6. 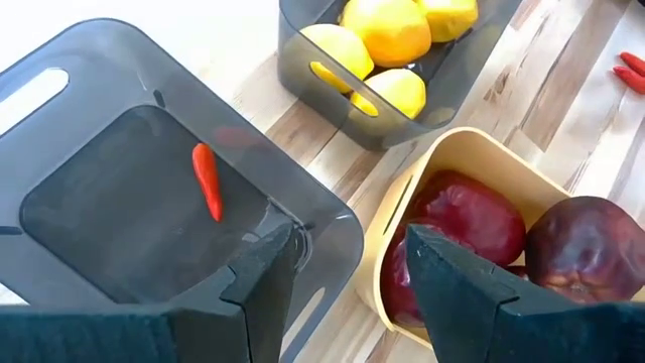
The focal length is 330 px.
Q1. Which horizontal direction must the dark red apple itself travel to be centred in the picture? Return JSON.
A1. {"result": "left"}

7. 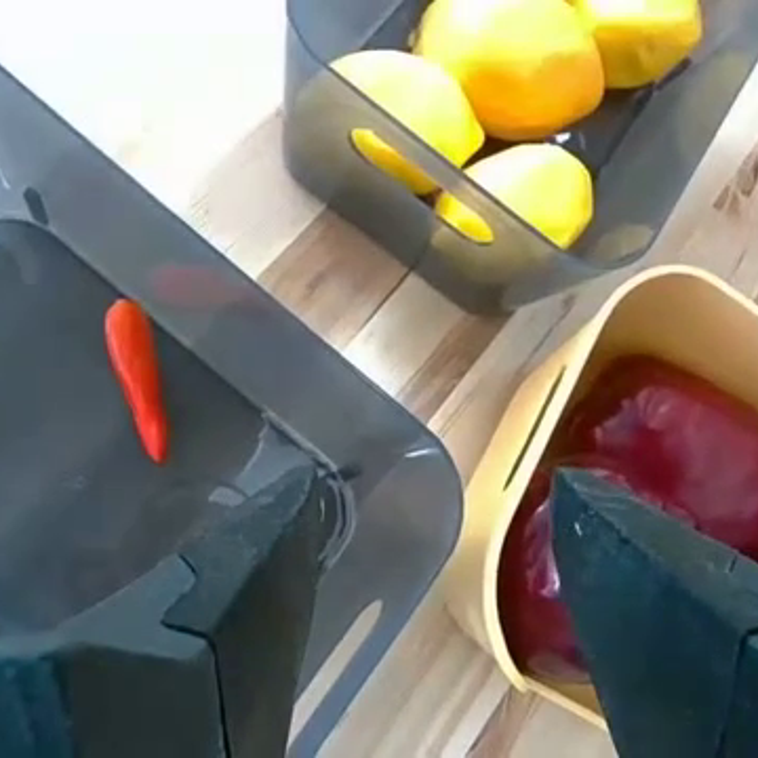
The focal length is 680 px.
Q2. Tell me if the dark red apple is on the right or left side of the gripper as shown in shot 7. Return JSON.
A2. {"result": "right"}

